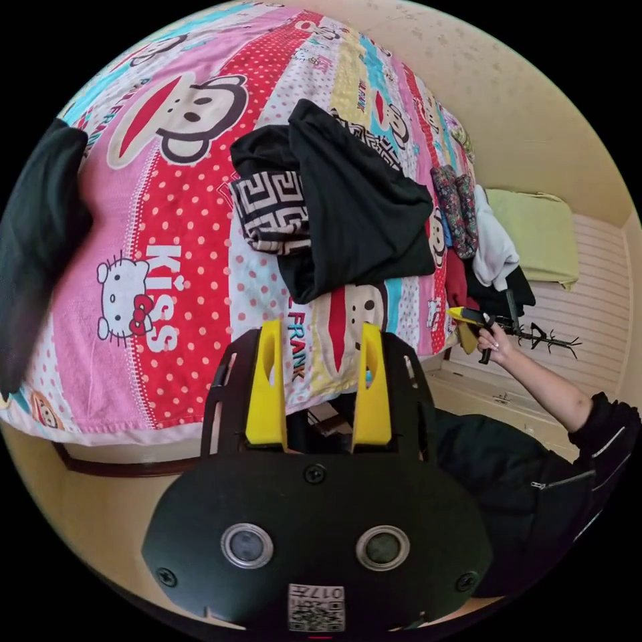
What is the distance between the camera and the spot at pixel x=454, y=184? 42.7 cm
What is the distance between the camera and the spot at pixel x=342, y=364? 28.0 cm
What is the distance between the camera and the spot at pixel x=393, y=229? 26.8 cm
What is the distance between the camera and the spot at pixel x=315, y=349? 25.4 cm
